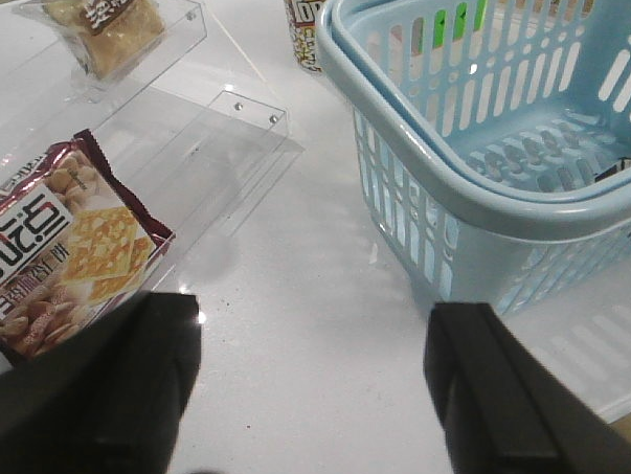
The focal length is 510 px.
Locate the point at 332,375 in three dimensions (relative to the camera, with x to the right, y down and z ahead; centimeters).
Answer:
(1.2, 10.0, 37.9)

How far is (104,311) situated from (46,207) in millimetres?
99

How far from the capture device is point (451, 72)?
42.2 cm

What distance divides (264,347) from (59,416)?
0.33 m

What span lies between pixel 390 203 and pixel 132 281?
21.6 cm

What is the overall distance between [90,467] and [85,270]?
0.33m

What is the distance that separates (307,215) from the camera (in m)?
0.47

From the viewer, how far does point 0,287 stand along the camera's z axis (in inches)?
13.00

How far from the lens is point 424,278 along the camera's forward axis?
1.296 ft

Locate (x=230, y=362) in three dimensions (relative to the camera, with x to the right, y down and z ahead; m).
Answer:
(-0.063, 0.094, 0.391)

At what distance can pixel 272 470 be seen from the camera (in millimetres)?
345

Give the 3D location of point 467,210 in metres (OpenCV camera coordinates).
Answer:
(0.069, -0.012, 0.234)

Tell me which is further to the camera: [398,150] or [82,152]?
[82,152]

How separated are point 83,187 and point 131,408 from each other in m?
0.32

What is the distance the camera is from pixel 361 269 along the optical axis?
1.411ft

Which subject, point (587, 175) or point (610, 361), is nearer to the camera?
point (610, 361)

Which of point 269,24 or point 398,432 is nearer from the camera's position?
point 398,432

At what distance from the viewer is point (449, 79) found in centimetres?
42.6

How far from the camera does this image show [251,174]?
1.649ft

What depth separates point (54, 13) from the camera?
375mm

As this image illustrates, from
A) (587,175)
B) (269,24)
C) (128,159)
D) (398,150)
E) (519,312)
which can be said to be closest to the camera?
(398,150)

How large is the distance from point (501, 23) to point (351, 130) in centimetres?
17.6

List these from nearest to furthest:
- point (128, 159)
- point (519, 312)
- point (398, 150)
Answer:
point (398, 150) → point (519, 312) → point (128, 159)
